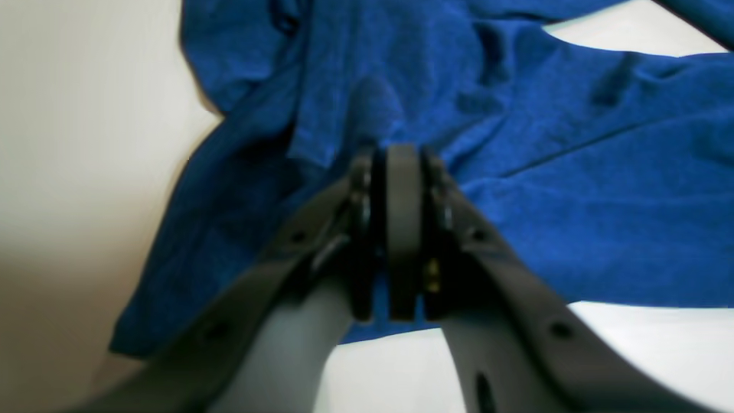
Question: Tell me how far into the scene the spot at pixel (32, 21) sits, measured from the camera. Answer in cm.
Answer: 24.8 cm

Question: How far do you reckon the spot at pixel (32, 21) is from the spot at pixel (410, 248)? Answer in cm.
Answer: 27.8 cm

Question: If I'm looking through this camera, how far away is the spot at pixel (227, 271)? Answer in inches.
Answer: 7.2 in

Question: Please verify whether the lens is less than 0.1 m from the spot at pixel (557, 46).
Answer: no

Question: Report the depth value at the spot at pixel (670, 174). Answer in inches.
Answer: 7.7 in

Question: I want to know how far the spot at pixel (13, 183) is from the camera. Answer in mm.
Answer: 227 mm

